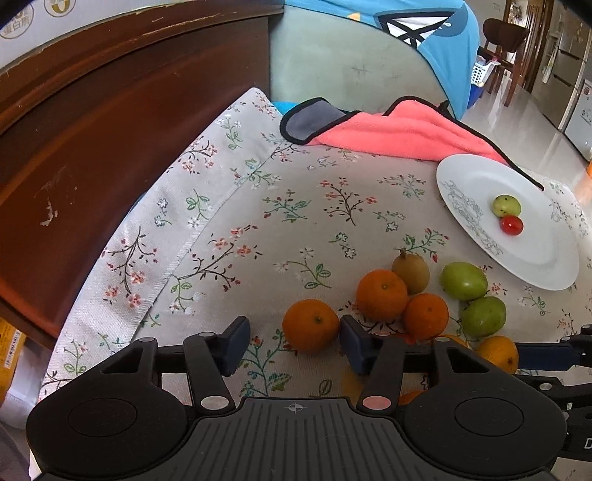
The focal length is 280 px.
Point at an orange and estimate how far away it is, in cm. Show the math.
Pixel: (311, 326)
Endpoints: (284, 337), (336, 314)
Span in pixels = sqrt((336 - 284)^2 + (337 - 314)^2) = 57 px
Real span: about 3.1 cm
Depth = focal length * real span / span in pixels = 280 * 3.1 / 57 = 15.2 cm
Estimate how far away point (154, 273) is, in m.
0.186
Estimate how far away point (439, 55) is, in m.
0.271
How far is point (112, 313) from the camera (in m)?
0.152
